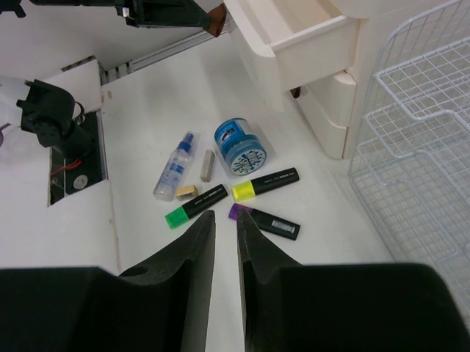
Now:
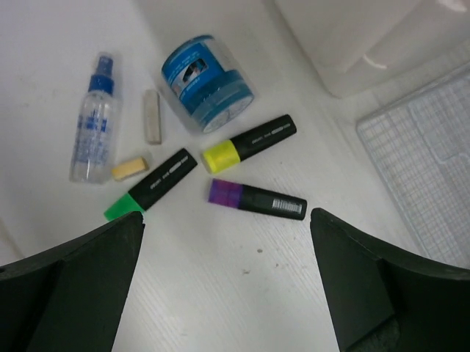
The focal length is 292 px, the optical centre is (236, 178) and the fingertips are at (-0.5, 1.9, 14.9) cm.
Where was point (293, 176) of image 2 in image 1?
[294, 209]
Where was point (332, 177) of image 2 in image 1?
[325, 213]
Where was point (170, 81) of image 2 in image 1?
[216, 142]
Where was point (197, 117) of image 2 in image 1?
[227, 161]
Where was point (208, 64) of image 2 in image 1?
[236, 130]
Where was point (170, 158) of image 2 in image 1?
[211, 188]
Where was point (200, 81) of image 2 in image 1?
[230, 139]
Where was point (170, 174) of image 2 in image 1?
[209, 197]
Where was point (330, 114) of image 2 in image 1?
[329, 170]
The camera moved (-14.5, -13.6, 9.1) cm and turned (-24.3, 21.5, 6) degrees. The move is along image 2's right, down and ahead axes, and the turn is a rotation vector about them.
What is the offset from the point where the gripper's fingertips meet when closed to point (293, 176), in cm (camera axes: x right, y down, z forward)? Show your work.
In image 1: (294, 209)
Lens distortion: small
With the camera's turn undone = (294, 209) rotated by (24.3, -21.5, -6) degrees = (178, 80)
Shift in x = 178 − 293 = -115 px
Pixels from centre = 178 − 236 = -58 px
Depth = (focal length × move right − pixels from centre × move ahead) ÷ shift = (292 × (-14.5) − (-58) × 9.1) ÷ (-115) = (-4234 − (-527.8)) ÷ (-115) = -3706.2 ÷ (-115) = 32.2 cm
Right of the camera = (x − centre x) × depth ÷ focal length = (293 − 236) × 32.2 ÷ 292 = 6.3 cm
Down from the camera = (y − centre y) × depth ÷ focal length = (176 − 178) × 32.2 ÷ 292 = -0.2 cm
From the fingertips = (right, down, depth) − fingertips = (6.3, -0.2, 32.2) − (-0.5, 1.9, 14.9) = (6.8, -2.1, 17.3) cm
Between the fingers? no
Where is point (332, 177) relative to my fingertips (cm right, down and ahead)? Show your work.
In image 1: (325, 213)
Lens distortion: small
With the camera's turn undone = (325, 213) rotated by (24.3, -21.5, -6) degrees = (209, 82)
Shift in x = 209 − 332 = -123 px
Pixels from centre = 209 − 236 = -27 px
Depth = (focal length × move right − pixels from centre × move ahead) ÷ shift = (292 × (-14.5) − (-27) × 9.1) ÷ (-123) = (-4234 − (-245.7)) ÷ (-123) = -3988.3 ÷ (-123) = 32.4 cm
Right of the camera = (x − centre x) × depth ÷ focal length = (332 − 236) × 32.4 ÷ 292 = 10.7 cm
Down from the camera = (y − centre y) × depth ÷ focal length = (177 − 178) × 32.4 ÷ 292 = -0.1 cm
From the fingertips = (right, down, depth) − fingertips = (10.7, -0.1, 32.4) − (-0.5, 1.9, 14.9) = (11.2, -2.0, 17.5) cm
Between the fingers? no
